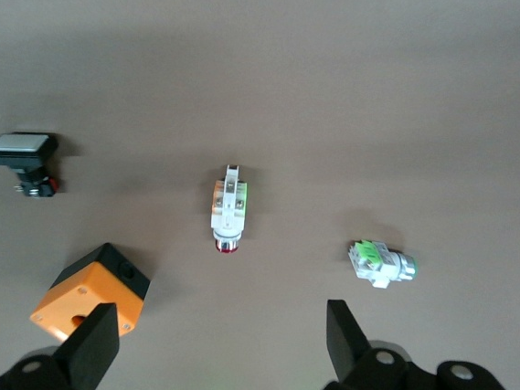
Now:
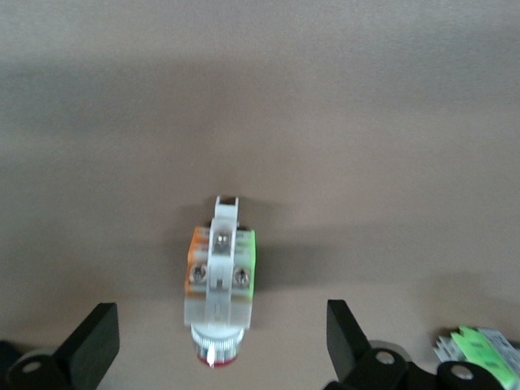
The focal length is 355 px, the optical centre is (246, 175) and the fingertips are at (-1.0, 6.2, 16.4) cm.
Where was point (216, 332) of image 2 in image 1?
[226, 233]
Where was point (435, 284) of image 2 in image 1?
[348, 215]
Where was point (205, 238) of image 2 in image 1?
[221, 186]
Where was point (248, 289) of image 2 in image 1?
[242, 210]
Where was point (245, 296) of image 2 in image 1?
[241, 213]
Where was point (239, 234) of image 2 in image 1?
[239, 184]
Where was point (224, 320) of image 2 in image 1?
[230, 226]
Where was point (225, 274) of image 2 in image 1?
[231, 202]
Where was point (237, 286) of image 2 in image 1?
[237, 208]
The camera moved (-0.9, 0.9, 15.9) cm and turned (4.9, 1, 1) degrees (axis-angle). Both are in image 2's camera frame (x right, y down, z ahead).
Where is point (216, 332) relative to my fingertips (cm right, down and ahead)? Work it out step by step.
Same point in image 1: (226, 233)
Lens distortion: small
Corrected for the turn = (226, 233) rotated by (-4.9, -1, -1) degrees = (221, 265)
Shift in y = 265 - 332 = -67 px
Pixels from centre = 265 - 175 = 90 px
Depth = (focal length * move down - pixels from centre * move ahead) / shift = (355 * 0.9 - 90 * 15.9) / (-67) = (319.5 - 1431) / (-67) = -1111.5 / (-67) = 16.6 cm
Right of the camera = (x - centre x) * depth / focal length = (216 - 246) * 16.6 / 355 = -1.4 cm
Down from the camera = (y - centre y) * depth / focal length = (332 - 175) * 16.6 / 355 = 7.3 cm
From the fingertips = (right, down, depth) - fingertips = (-1.4, 7.3, 16.6) - (-1.0, 6.2, 16.4) = (-0.4, 1.1, 0.2) cm
Between the fingers? maybe
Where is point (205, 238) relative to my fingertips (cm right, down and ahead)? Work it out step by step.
Same point in image 1: (221, 186)
Lens distortion: small
Corrected for the turn = (221, 186) rotated by (-4.9, -1, -1) degrees = (215, 217)
Shift in y = 217 - 238 = -21 px
Pixels from centre = 217 - 175 = 42 px
Depth = (focal length * move down - pixels from centre * move ahead) / shift = (355 * 0.9 - 42 * 15.9) / (-21) = (319.5 - 667.8) / (-21) = -348.3 / (-21) = 16.6 cm
Right of the camera = (x - centre x) * depth / focal length = (205 - 246) * 16.6 / 355 = -1.9 cm
Down from the camera = (y - centre y) * depth / focal length = (238 - 175) * 16.6 / 355 = 2.9 cm
From the fingertips = (right, down, depth) - fingertips = (-1.9, 2.9, 16.6) - (-1.0, 6.2, 16.4) = (-0.9, -3.3, 0.2) cm
Between the fingers? no
